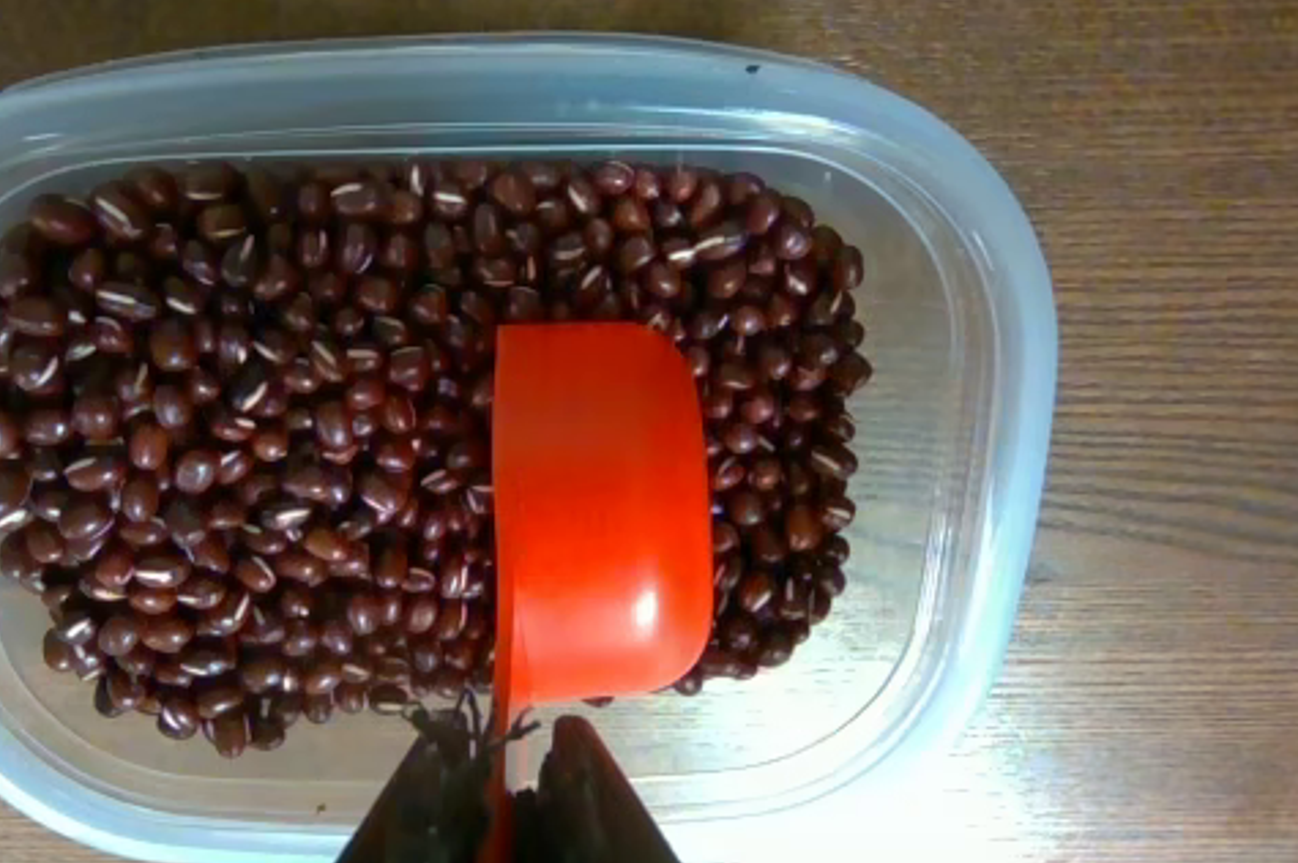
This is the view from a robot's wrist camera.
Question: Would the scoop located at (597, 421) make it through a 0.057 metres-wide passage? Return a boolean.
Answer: true

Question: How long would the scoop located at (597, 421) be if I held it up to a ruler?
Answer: around 0.051 metres

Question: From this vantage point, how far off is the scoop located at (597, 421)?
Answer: around 0.120 metres

